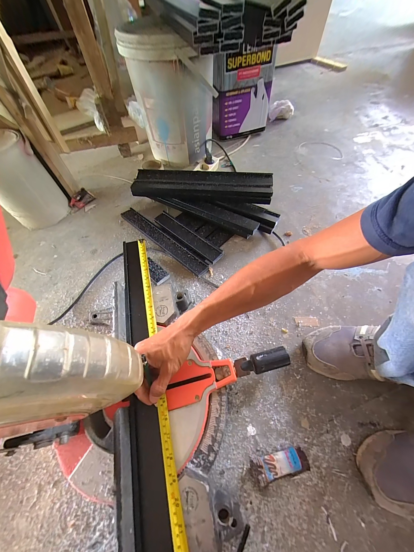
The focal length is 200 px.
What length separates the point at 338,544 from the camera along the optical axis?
0.32 m

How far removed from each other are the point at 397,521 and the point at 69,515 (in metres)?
0.54

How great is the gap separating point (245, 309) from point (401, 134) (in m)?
1.13

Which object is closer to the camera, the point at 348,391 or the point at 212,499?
the point at 212,499

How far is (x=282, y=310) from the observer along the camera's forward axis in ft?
1.70

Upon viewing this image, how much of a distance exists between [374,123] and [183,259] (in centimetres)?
110.2

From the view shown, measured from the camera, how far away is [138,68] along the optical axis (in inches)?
24.17

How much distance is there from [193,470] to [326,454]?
24.5 centimetres

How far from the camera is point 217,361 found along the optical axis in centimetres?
40.0

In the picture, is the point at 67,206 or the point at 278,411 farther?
the point at 67,206

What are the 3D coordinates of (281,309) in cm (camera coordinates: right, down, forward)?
(18.9, 8.6, 52.0)

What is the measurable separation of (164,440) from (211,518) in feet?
0.38

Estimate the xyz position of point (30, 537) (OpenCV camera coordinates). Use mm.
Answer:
(-286, 423, 331)

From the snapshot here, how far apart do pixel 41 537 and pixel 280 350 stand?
1.659 ft

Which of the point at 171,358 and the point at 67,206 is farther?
the point at 67,206

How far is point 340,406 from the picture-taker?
0.41 m

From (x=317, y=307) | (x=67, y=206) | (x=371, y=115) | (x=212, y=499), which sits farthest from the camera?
(x=371, y=115)

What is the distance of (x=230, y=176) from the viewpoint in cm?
67.5

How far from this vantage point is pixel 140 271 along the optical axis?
1.610ft

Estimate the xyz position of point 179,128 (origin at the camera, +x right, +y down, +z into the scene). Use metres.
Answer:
(-0.102, -0.540, 0.746)

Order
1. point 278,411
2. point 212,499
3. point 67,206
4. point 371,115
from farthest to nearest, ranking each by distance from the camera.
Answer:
point 371,115 → point 67,206 → point 278,411 → point 212,499

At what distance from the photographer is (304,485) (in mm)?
354

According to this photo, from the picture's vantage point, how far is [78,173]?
0.88 m
